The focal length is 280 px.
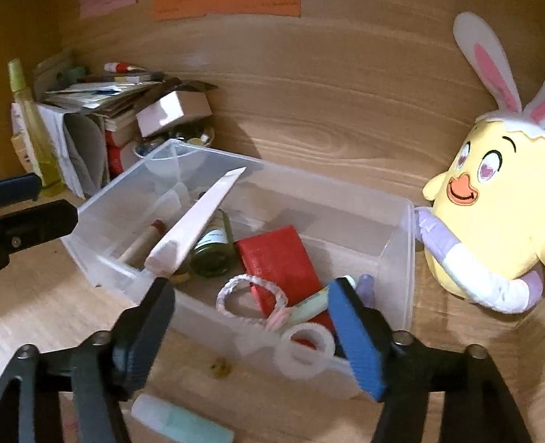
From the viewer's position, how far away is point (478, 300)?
0.159 m

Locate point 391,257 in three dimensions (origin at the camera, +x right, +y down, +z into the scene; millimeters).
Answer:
(109, 33, 234)

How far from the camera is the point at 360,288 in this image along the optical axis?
0.221 m

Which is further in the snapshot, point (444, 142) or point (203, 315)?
point (444, 142)

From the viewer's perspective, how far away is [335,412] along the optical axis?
16.2 cm

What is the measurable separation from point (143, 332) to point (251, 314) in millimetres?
159

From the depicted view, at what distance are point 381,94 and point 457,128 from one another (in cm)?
9.9

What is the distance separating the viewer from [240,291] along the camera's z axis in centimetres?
23.9

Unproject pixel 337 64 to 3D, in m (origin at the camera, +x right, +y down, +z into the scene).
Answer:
(0.076, -0.173, 0.268)

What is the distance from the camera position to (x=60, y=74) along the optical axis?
328 millimetres

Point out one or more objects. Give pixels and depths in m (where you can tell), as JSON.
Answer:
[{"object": "dark bottle", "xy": [214, 246], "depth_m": 0.220}, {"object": "red wallet", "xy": [282, 261], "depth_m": 0.235}, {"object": "clear plastic bin", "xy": [401, 275]}, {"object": "pink tube", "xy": [198, 221], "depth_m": 0.229}, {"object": "mint tube", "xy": [183, 426], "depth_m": 0.137}, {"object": "white ring", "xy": [306, 354]}]

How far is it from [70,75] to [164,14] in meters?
0.221

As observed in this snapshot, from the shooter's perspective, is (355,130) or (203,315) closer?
(203,315)

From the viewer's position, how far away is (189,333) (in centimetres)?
19.4

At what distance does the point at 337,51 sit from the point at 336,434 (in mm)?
353

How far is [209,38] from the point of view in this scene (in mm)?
290

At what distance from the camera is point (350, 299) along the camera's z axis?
0.312 feet

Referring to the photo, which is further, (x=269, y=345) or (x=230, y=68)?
(x=230, y=68)
